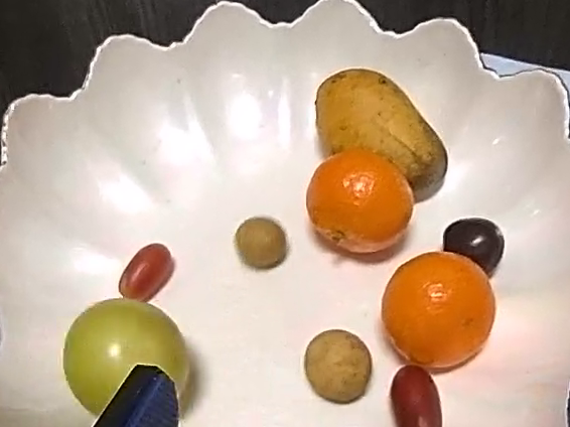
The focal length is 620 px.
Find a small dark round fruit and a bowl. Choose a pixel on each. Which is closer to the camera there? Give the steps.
Small dark round fruit: at (476, 240), depth ≈ 26.4 cm
Bowl: at (186, 140), depth ≈ 31.7 cm
Comparison: 26.4 < 31.7
Answer: small dark round fruit
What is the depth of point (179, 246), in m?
0.29
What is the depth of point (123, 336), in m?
0.20
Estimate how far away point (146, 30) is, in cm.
44.0
